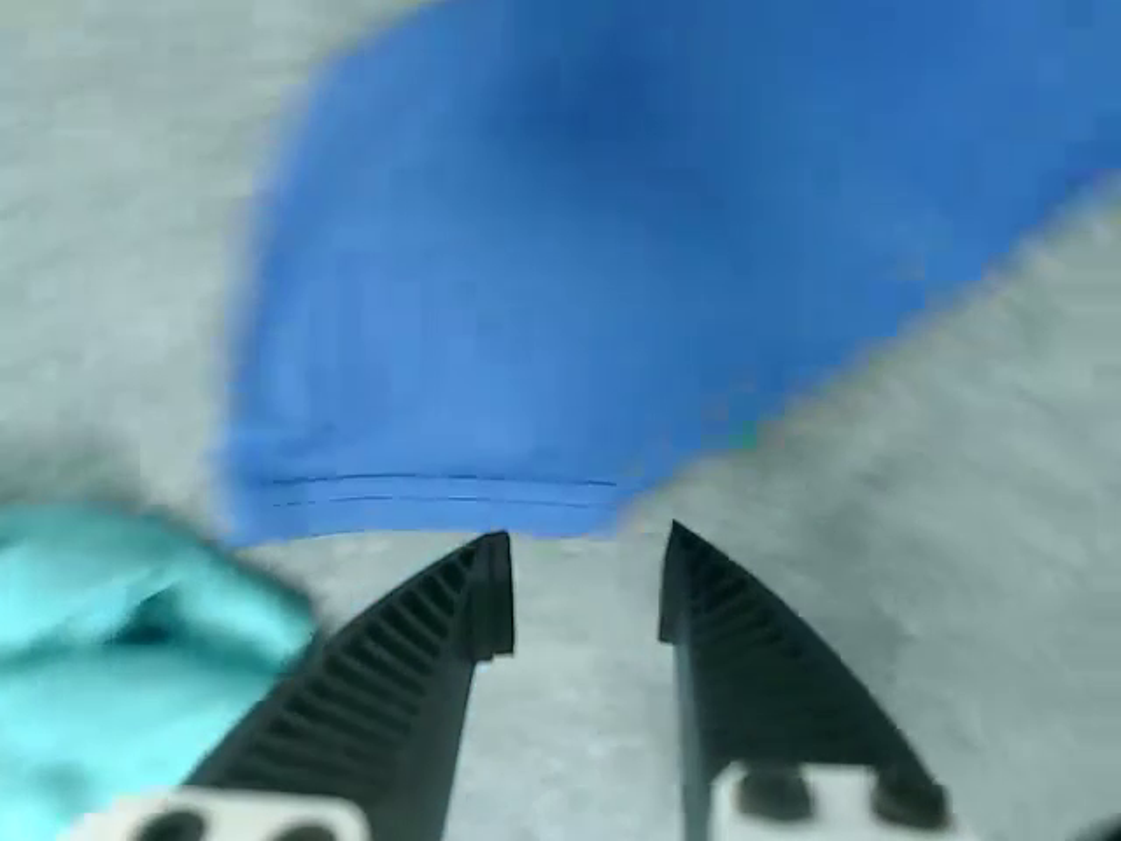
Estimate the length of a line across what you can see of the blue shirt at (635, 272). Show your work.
Actual size ≈ 21.3 cm
Edge pixels: (256, 272), (981, 272)
Apparent size = 981 − 256 = 725 px
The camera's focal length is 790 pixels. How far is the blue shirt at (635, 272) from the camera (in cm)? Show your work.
Depth = focal length × actual size ÷ apparent size = 790 × 21.3 ÷ 725 = 23.2 cm
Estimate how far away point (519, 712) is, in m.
0.26
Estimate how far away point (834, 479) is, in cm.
24.0
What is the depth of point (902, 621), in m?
0.24
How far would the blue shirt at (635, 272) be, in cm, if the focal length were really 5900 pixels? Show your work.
Depth = focal length × actual size ÷ apparent size = 5900 × 21.3 ÷ 725 = 173.3 cm
